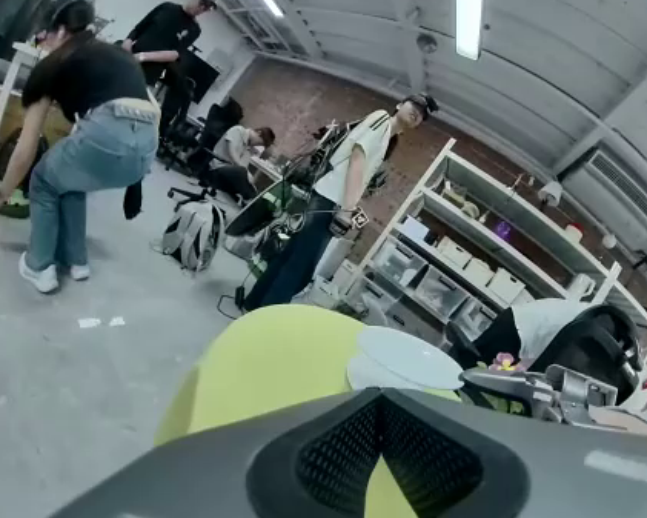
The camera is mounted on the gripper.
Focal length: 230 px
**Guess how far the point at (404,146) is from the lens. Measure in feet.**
around 8.4 ft

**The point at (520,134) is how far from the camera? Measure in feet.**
around 6.3 ft

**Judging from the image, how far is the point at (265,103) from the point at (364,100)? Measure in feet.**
around 5.6 ft

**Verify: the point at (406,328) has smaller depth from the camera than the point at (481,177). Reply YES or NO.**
NO

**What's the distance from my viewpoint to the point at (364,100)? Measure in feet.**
around 9.4 ft

